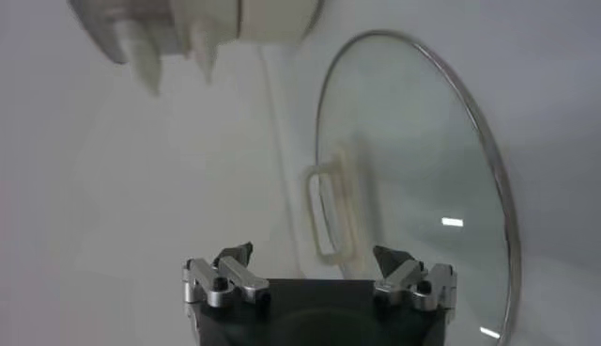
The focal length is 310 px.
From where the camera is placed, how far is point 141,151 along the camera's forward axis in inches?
23.44

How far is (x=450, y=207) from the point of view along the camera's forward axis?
0.206 metres

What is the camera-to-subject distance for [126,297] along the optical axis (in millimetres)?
600

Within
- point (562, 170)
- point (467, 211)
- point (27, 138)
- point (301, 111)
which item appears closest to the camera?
point (562, 170)

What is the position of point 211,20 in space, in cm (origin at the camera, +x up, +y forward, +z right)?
(14.3, 28.5, -8.4)

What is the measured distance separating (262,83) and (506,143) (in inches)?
21.79

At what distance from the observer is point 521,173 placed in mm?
153

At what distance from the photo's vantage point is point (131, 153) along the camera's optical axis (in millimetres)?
591

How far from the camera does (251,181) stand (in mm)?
646

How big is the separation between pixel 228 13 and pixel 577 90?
26.9 centimetres

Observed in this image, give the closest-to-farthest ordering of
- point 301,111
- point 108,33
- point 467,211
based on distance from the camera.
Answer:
point 467,211 → point 108,33 → point 301,111

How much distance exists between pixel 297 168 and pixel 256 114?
0.171 metres

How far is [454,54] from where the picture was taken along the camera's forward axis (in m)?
0.176

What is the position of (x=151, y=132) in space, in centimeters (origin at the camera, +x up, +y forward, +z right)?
(8.2, 59.8, -29.2)

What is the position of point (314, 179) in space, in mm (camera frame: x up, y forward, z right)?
(-7, 447, 18)

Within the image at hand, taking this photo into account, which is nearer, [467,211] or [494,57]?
[494,57]

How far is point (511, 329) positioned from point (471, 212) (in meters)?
0.070

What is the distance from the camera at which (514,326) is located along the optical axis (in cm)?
17.8

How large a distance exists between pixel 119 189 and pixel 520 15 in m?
0.645

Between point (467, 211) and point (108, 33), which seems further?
point (108, 33)

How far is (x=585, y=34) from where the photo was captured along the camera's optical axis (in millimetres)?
118

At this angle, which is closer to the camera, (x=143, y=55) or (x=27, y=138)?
(x=143, y=55)

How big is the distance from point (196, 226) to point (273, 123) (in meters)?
0.262
